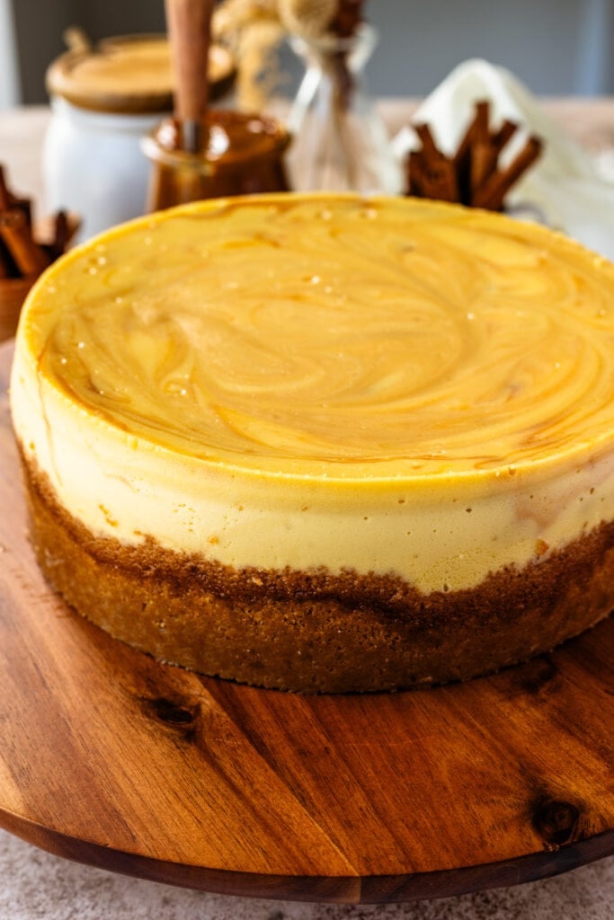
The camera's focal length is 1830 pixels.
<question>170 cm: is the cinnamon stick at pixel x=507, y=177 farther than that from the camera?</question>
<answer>no</answer>
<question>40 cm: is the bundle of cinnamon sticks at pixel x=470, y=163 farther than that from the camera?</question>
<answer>yes</answer>
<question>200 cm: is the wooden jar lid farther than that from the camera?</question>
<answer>no</answer>
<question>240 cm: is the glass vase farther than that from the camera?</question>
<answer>no</answer>
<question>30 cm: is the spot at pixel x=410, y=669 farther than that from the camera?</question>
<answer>yes</answer>
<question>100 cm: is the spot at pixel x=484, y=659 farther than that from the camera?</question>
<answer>no</answer>
